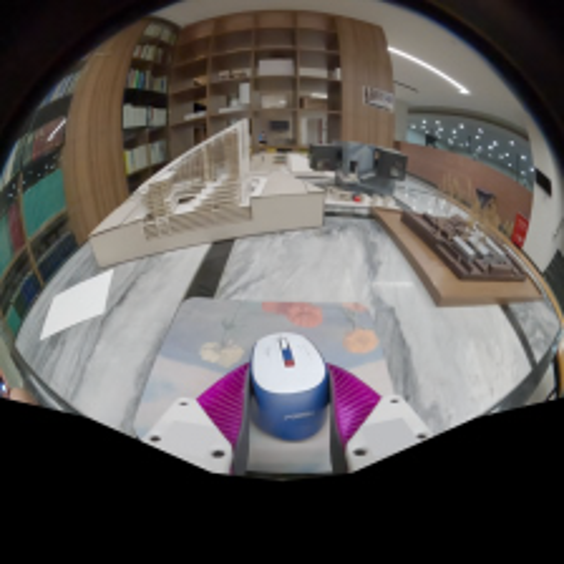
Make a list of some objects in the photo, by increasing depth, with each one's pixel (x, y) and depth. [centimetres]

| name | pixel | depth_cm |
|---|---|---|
| floral mouse pad | [205, 341] | 24.0 |
| beige architectural model | [215, 190] | 40.6 |
| black computer monitor | [326, 157] | 65.9 |

